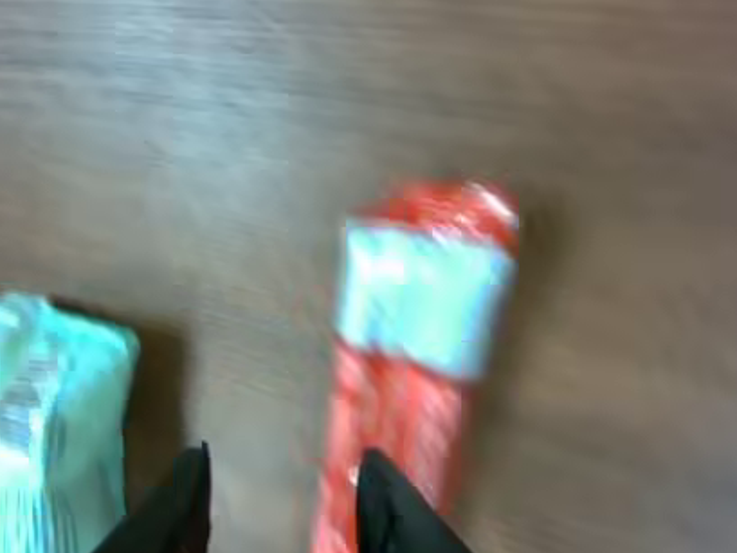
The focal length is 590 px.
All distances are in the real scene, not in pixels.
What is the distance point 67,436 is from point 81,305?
0.133ft

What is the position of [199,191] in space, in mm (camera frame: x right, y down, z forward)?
(-42, -21, 142)

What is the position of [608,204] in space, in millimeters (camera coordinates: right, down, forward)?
(44, -14, 117)

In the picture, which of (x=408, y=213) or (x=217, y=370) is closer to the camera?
(x=408, y=213)

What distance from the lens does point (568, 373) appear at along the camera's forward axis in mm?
124

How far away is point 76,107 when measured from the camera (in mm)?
149

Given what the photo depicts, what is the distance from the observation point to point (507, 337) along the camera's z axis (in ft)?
0.414

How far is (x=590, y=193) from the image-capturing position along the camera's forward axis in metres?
0.117

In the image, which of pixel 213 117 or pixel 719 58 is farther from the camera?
pixel 213 117

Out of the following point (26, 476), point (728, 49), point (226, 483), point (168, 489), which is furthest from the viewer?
point (226, 483)

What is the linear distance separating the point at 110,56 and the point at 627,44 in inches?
4.67

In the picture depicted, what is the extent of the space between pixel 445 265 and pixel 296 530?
0.272 feet

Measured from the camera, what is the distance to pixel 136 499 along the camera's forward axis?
0.166 m

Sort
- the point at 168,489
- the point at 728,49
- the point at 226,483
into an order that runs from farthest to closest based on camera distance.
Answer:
the point at 226,483
the point at 728,49
the point at 168,489

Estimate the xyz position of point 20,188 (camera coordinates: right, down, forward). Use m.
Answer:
(-0.103, -0.026, 0.159)

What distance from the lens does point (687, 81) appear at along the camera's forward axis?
110 mm

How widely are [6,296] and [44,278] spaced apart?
0.060ft

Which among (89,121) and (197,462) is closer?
(197,462)

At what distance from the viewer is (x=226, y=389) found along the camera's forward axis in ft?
0.490

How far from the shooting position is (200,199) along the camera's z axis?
14.2 cm

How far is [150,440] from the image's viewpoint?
0.160m

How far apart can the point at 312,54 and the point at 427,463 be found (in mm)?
91
